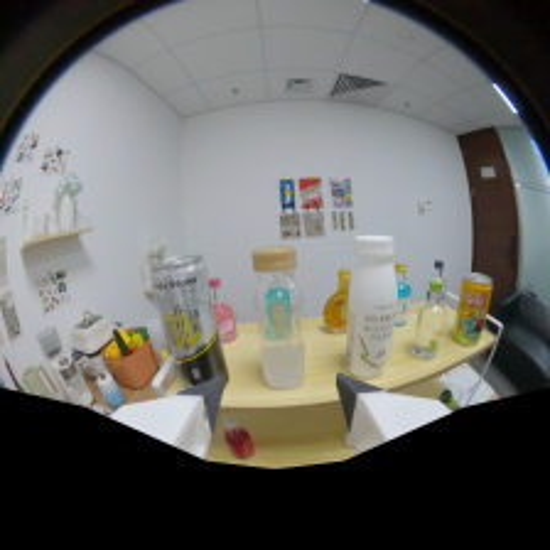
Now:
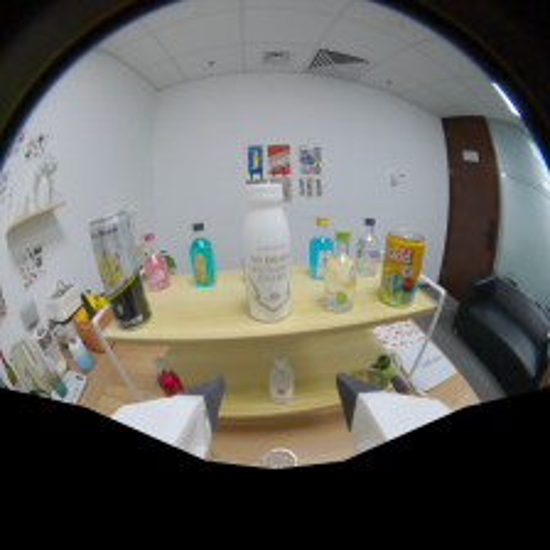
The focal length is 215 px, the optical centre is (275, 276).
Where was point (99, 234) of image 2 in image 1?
[169, 285]
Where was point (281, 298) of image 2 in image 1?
[386, 354]
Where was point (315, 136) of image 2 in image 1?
[344, 167]
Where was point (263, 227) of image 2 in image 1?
[380, 284]
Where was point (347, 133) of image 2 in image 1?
[374, 163]
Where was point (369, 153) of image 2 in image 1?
[396, 182]
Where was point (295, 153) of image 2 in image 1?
[326, 186]
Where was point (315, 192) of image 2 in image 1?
[348, 226]
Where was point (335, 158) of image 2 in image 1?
[364, 189]
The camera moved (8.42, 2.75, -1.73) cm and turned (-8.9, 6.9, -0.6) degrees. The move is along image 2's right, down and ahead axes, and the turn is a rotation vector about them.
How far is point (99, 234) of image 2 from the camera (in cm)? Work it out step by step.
Match in image 1: (169, 285)
Lens distortion: too large to triangulate
Depth ≈ 17.1 cm
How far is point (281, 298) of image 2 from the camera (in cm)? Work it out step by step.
Match in image 1: (386, 354)
Lens distortion: too large to triangulate
Depth ≈ 23.4 cm
